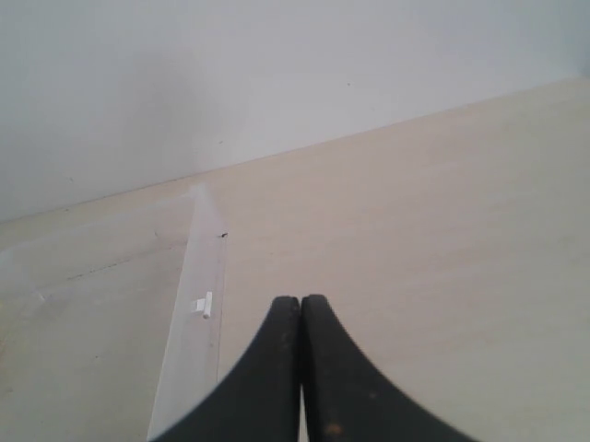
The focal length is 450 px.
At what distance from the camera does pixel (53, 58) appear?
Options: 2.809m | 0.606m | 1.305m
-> 0.606m
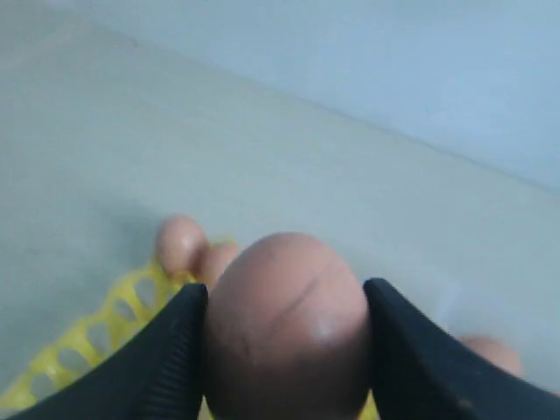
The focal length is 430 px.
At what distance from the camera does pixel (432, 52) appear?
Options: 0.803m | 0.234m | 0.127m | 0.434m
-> 0.434m
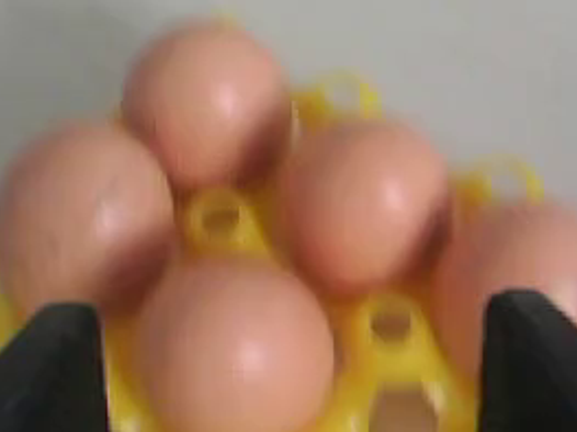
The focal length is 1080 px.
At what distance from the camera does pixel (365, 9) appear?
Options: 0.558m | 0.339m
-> 0.339m
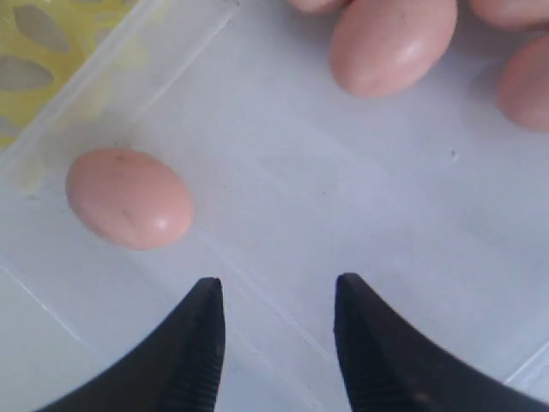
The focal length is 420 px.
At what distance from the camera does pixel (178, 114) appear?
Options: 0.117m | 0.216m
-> 0.216m
